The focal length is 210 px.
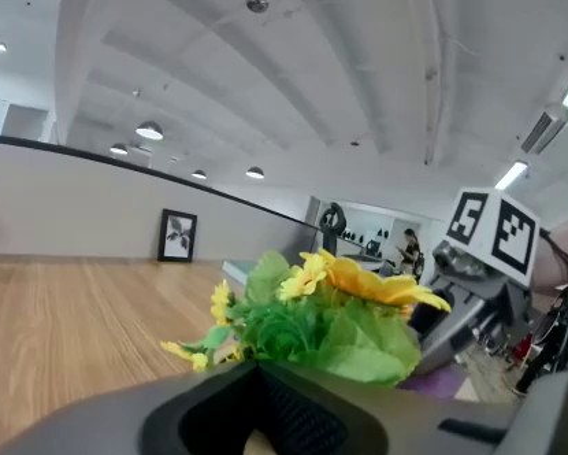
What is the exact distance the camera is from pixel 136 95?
347.2 cm

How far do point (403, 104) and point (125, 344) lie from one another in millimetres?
4348

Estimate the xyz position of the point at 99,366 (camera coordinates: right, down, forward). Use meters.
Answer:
(-0.172, 0.127, 0.119)

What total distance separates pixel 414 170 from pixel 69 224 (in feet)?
19.333

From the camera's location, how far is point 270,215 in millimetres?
963

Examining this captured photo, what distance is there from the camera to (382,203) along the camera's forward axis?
16.780ft

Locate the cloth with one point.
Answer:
(438, 384)

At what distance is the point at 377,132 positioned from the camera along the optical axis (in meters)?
4.209

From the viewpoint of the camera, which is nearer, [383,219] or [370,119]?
[370,119]

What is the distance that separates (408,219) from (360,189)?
142.0 centimetres

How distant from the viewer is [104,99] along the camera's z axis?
3.359 meters

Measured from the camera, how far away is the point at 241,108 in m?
4.312

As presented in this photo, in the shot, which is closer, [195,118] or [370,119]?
[370,119]

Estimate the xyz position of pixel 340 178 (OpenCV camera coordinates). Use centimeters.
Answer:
(148.5, -129.5, 548.1)

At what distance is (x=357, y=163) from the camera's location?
5.334 m

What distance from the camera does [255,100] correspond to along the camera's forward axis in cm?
402.1

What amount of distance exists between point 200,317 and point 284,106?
4677mm

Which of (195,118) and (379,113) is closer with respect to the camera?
(379,113)
